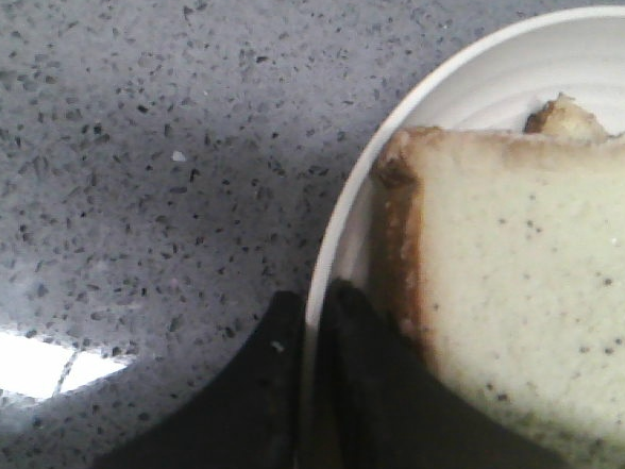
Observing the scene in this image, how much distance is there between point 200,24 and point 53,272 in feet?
0.24

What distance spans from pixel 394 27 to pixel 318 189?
54 millimetres

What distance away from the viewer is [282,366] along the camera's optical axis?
8.8 centimetres

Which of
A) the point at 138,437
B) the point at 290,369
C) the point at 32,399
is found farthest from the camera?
the point at 32,399

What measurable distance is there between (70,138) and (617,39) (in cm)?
14.4

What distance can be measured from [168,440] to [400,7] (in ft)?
0.43

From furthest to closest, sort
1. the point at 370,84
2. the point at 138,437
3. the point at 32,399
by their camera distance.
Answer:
the point at 370,84
the point at 32,399
the point at 138,437

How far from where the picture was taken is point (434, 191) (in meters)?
0.10

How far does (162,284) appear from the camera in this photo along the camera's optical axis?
0.425 ft

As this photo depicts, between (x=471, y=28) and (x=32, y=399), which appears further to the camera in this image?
(x=471, y=28)

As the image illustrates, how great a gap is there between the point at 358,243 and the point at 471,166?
37 millimetres

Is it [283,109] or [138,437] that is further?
[283,109]

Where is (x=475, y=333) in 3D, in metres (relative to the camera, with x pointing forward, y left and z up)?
(0.102, -0.032, -0.019)

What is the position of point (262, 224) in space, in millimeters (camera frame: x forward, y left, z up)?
(136, 13, 3)

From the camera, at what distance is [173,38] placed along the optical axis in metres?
0.14

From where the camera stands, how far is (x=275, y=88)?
5.52 inches

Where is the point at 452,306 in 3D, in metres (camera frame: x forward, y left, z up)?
(0.103, -0.027, -0.014)

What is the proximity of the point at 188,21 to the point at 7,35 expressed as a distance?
44mm

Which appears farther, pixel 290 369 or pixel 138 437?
pixel 290 369

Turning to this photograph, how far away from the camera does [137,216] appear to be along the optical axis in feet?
0.42

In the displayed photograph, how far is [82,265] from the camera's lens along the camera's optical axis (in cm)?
12.6

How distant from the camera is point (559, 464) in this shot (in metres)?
0.06

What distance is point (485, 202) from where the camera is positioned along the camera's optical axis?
103 millimetres
